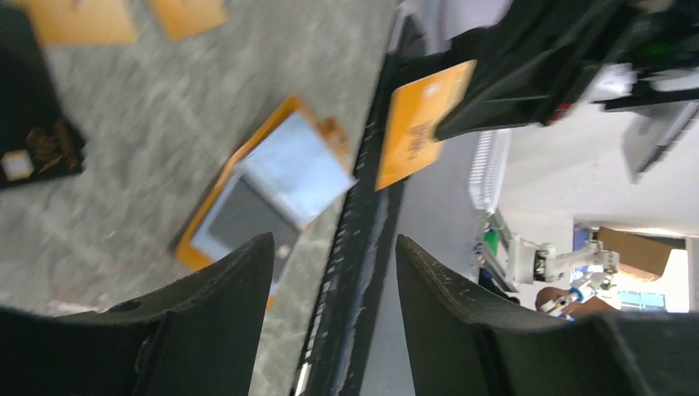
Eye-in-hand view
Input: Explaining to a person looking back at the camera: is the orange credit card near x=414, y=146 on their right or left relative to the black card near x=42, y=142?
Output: left
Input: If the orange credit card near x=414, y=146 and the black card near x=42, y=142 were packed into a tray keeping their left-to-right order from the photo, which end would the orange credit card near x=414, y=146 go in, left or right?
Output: right
